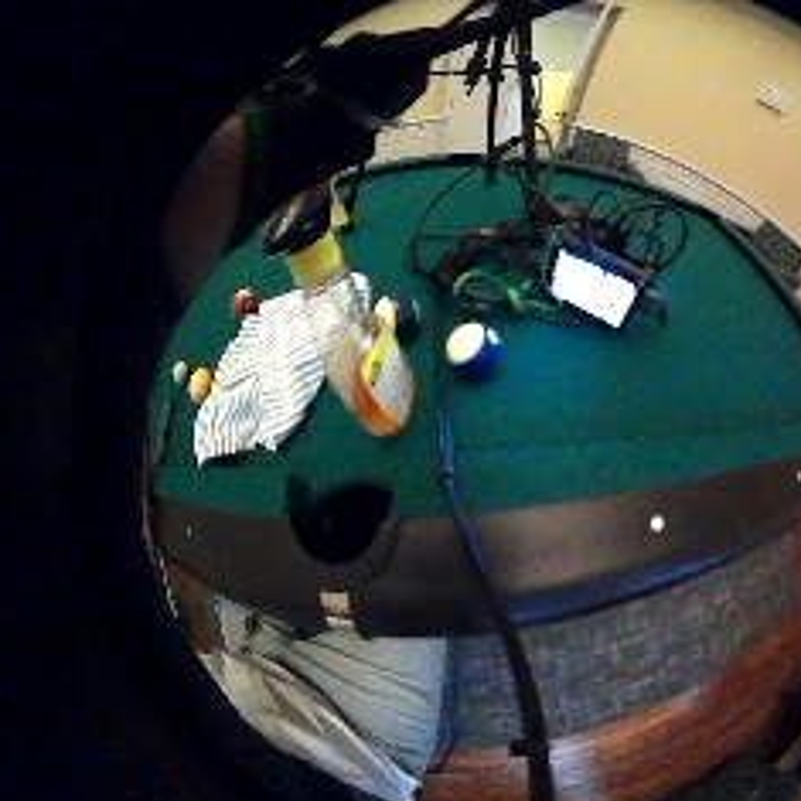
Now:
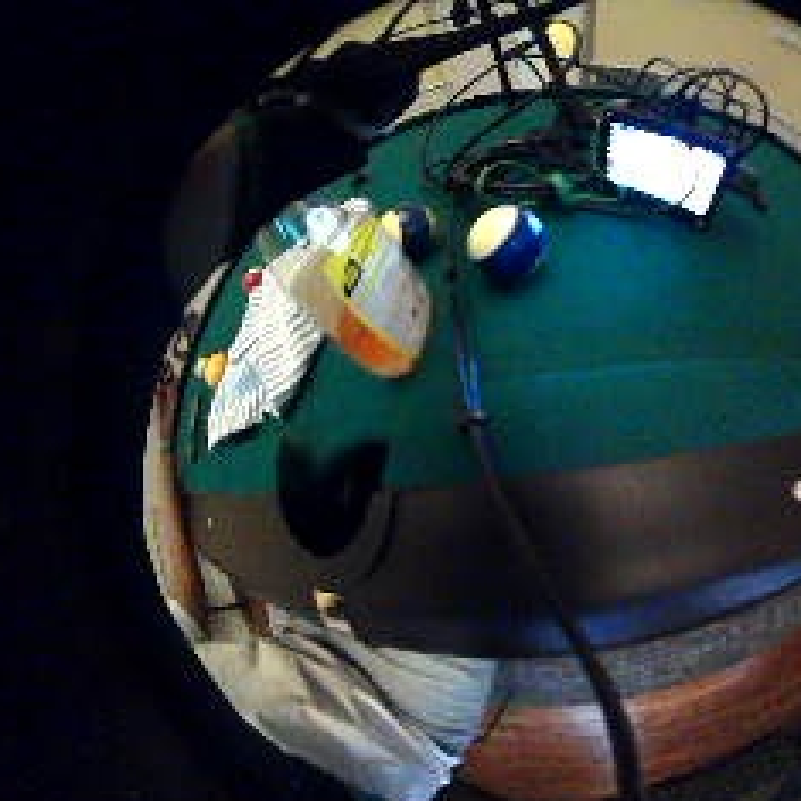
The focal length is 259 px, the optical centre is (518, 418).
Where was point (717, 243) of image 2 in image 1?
[632, 346]
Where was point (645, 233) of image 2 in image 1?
[577, 339]
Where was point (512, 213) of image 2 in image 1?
[480, 333]
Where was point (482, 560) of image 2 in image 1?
[450, 569]
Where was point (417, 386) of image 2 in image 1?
[401, 445]
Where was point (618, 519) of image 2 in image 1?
[540, 541]
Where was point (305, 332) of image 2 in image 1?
[305, 383]
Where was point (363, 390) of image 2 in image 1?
[355, 440]
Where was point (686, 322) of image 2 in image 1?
[595, 411]
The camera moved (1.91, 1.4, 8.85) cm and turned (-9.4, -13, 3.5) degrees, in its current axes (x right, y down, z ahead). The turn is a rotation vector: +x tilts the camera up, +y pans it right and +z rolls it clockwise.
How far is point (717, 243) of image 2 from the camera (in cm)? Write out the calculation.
Match in image 1: (632, 346)
Lens distortion: too large to triangulate
Depth ~ 18.0 cm
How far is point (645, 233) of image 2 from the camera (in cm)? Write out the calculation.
Match in image 1: (577, 339)
Lens distortion: too large to triangulate
Depth ~ 19.5 cm
